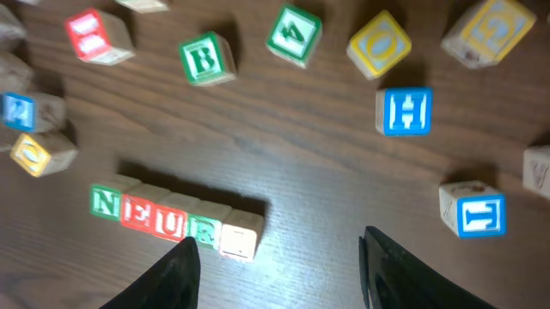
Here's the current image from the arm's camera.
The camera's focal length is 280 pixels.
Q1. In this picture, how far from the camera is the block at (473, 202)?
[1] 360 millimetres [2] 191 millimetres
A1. 2

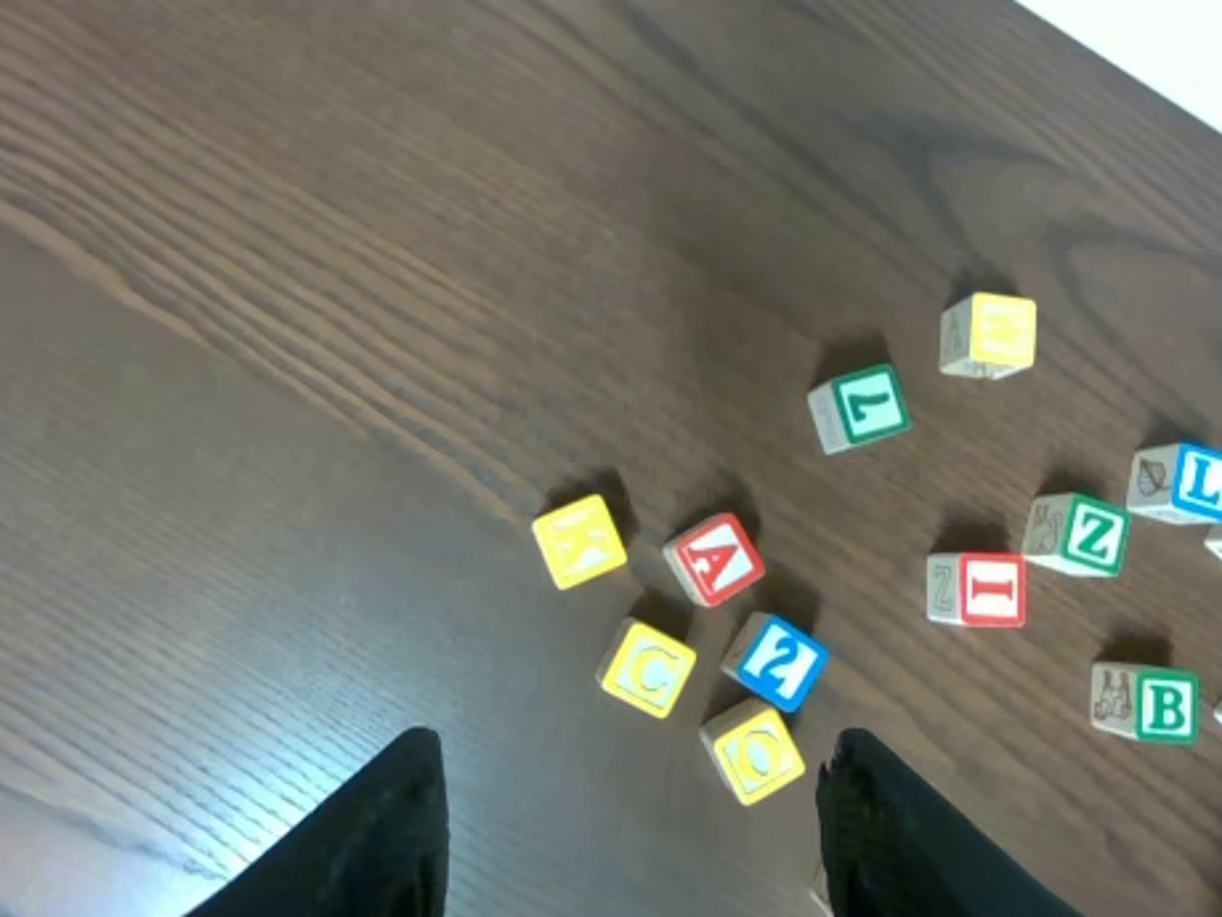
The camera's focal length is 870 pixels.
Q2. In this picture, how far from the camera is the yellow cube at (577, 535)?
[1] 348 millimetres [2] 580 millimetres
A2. 1

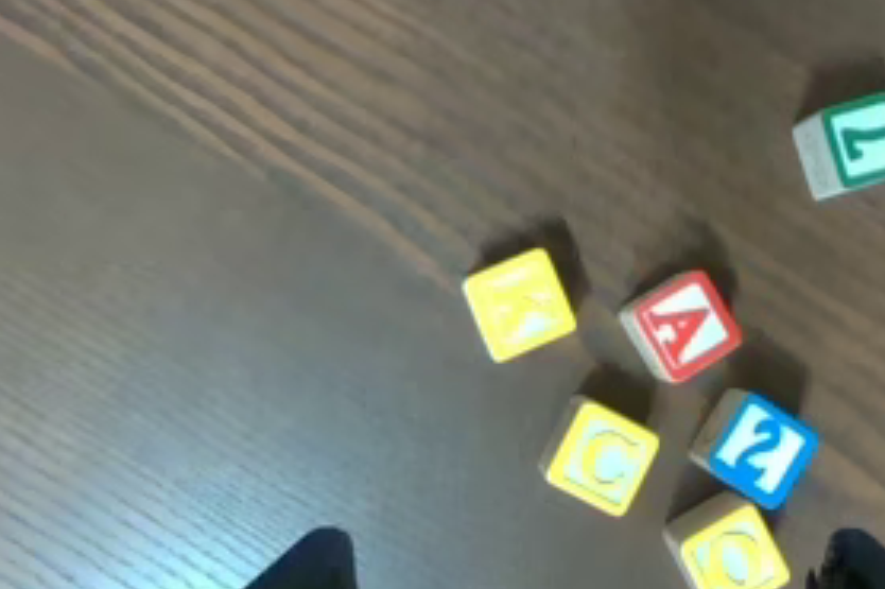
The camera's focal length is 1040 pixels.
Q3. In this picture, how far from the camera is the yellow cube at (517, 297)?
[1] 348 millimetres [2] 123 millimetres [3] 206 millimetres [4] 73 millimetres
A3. 1

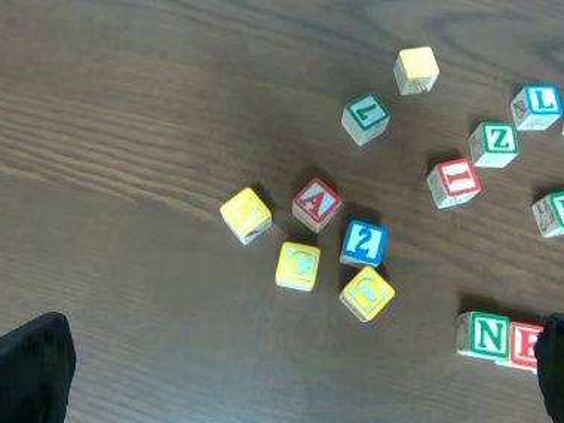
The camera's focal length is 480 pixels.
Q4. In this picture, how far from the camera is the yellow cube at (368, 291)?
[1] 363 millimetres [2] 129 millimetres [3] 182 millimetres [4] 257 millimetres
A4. 1

